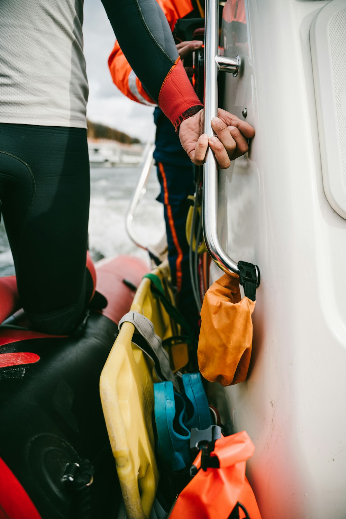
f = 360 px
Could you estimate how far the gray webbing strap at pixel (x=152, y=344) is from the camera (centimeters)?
84.8 centimeters
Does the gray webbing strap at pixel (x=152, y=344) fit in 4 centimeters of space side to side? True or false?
false
